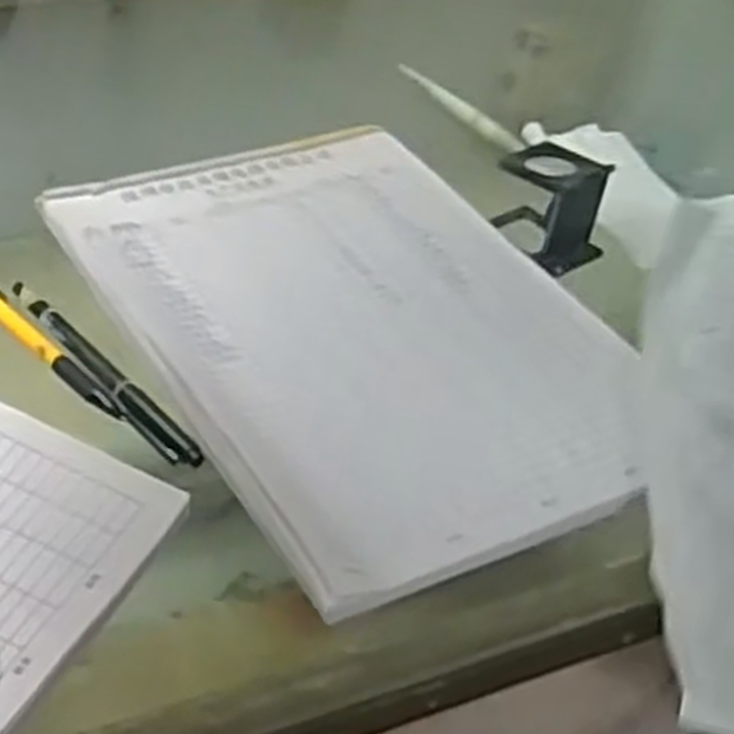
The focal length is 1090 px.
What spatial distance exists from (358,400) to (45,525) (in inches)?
6.15

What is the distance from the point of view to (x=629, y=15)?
106.8 centimetres

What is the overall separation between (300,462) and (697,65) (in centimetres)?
72.8

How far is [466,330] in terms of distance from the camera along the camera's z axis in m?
0.54

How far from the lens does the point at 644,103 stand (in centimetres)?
108.7

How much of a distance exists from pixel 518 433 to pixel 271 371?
0.11m

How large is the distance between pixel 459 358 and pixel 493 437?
0.05 m

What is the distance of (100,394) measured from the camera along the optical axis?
0.47 meters

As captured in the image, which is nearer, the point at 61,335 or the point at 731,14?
the point at 61,335

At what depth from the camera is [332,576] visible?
0.41 meters

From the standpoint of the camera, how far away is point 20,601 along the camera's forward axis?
1.237ft

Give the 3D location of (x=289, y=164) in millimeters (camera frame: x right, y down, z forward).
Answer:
(-47, -111, 630)

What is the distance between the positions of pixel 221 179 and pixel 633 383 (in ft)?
0.80

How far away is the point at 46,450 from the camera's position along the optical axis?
1.429ft

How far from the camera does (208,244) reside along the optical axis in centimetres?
56.2

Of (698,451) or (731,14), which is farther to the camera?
(731,14)

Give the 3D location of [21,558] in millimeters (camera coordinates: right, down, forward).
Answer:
(-131, 73, 392)

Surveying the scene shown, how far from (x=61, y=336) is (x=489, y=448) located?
7.82 inches

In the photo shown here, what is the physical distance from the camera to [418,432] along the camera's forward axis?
489 millimetres

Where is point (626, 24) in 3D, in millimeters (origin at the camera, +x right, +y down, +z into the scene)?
(221, -298, 1073)
